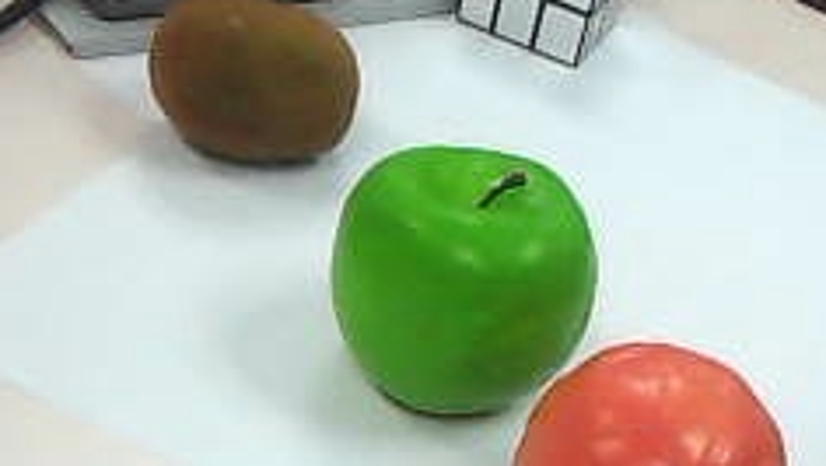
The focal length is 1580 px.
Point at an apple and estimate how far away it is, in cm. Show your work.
Position in the image: (463, 275)
Edge pixels: (465, 148), (465, 411)
Size in the image = 411 - 148 = 263 px
Actual size ≈ 7.9 cm
Depth = focal length * actual size / size in the image = 1580 * 7.9 / 263 = 47.5 cm
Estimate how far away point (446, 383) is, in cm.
46.8
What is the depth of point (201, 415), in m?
0.466
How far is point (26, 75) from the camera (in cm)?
57.3
